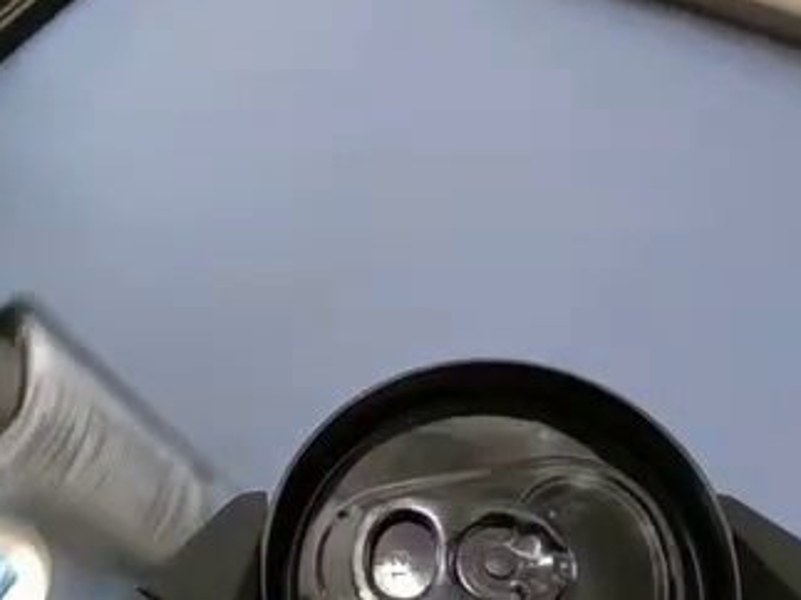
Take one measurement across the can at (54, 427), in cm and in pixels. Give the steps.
Physical size ≈ 5.6 cm
Endpoints: (14, 511), (88, 360)
Apparent size = √((88 − 14)² + (511 − 360)²) = 168 px
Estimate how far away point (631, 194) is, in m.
0.475
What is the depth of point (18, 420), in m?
0.232
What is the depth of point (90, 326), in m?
0.504
